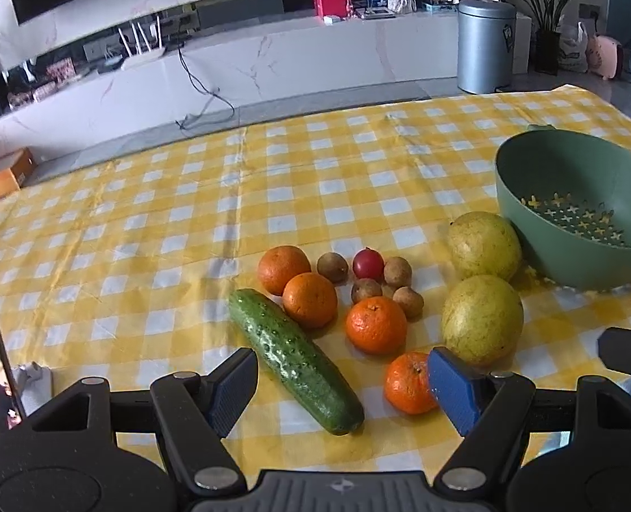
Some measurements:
Would you say point (408,500) sits under 8 cm away from the camera? (yes/no)
yes
Would you say the colander at (587,209) sits under 90 cm away from the camera? (yes/no)
yes
Would you say the cucumber at (295,354) sits under 38 cm away from the camera? (yes/no)
yes
Would you say point (96,320) sits under 50 cm away from the camera? (yes/no)
yes
Would you say the cloth at (158,229) sits under 20 cm away from the camera? (yes/no)
no
Would you say point (77,253) sits under 20 cm away from the camera? (yes/no)
no
How far is the colander at (587,209) to the cloth at (158,229)? Measure in centimeters.
50.1 cm
Along the viewing direction, how far away is point (235,54)? Measure in centimeters.
159.8 cm
